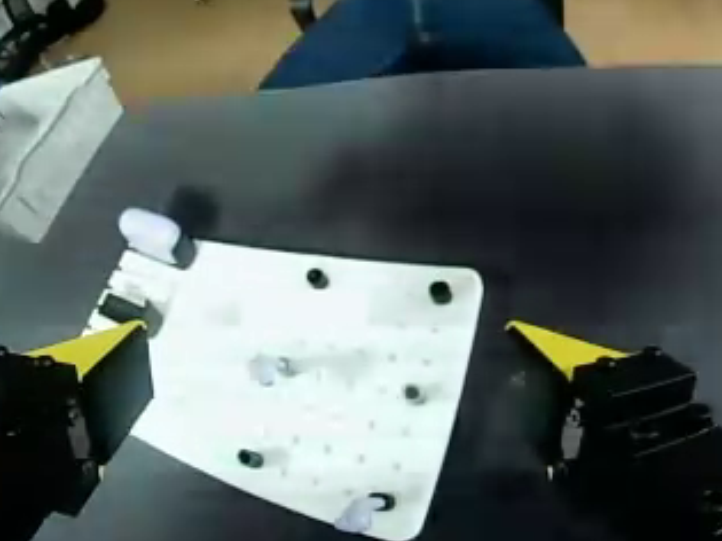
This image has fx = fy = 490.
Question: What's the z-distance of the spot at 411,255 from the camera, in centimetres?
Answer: I'd estimate 31 centimetres.

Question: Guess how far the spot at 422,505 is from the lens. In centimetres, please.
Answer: About 23 centimetres from the camera.

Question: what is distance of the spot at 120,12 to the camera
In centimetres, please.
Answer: That's 295 centimetres.

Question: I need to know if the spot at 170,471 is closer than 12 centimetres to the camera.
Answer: no

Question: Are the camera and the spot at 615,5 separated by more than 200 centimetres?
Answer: no

